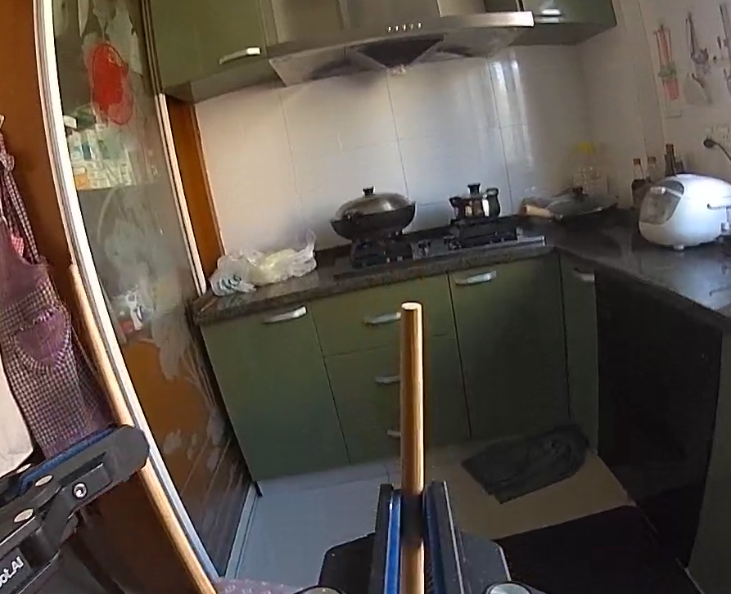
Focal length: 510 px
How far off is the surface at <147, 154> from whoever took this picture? 1.589 m.
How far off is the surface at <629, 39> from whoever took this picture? 1.622 m.
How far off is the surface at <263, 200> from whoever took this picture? 2.143 m.
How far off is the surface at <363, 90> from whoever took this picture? 2.057 m.
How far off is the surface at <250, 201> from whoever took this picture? 2.143 m.
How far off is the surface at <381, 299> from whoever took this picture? 1.701 m.
